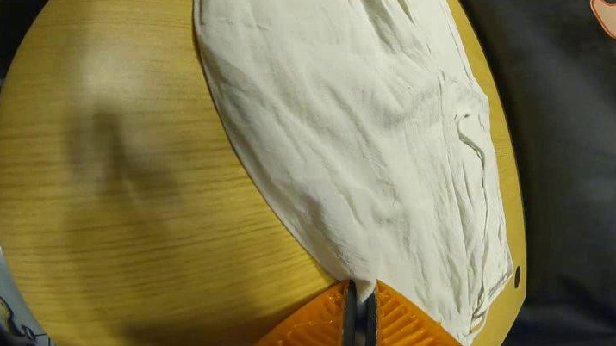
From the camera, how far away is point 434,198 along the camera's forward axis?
18.6 centimetres

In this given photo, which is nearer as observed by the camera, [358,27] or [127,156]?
[127,156]

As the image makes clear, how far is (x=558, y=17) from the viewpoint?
0.33 meters

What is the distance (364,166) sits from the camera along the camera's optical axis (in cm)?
15.1

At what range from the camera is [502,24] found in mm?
460

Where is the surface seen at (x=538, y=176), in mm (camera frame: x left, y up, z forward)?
(-527, -11, 478)

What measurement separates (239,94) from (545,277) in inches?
30.60

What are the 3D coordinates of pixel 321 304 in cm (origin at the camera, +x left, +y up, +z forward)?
(-0.4, -6.7, 11.2)

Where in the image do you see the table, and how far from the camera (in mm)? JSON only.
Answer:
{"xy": [133, 196], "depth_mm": 89}

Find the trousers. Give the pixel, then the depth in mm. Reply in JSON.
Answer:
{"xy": [339, 92], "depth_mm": 147}

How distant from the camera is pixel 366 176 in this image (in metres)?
0.15

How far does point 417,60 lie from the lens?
192 millimetres

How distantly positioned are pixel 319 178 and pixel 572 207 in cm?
64.2

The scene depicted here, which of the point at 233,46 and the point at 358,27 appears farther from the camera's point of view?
the point at 358,27

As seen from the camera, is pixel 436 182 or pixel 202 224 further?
pixel 436 182

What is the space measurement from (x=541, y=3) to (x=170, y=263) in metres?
0.80

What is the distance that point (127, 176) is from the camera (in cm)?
8.9

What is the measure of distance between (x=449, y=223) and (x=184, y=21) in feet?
0.76

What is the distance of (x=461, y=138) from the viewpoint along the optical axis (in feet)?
0.82
